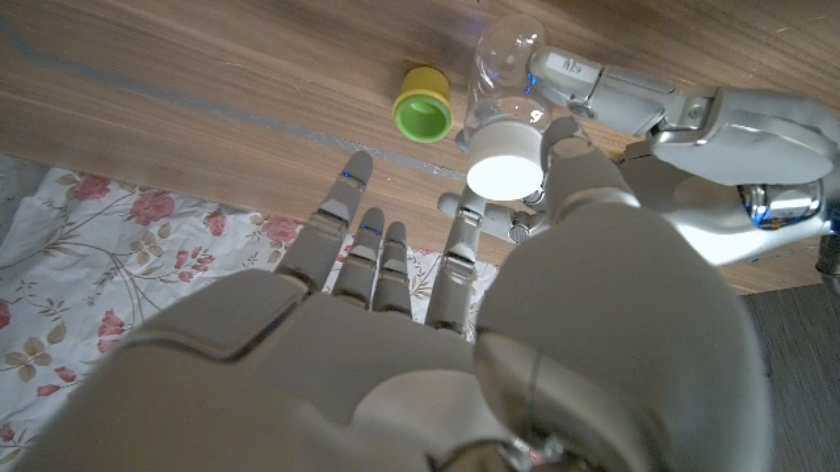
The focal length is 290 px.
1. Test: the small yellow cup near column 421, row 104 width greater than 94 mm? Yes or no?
No.
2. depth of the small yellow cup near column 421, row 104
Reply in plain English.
The distance between the lens and the small yellow cup near column 421, row 104 is 25.6 cm.
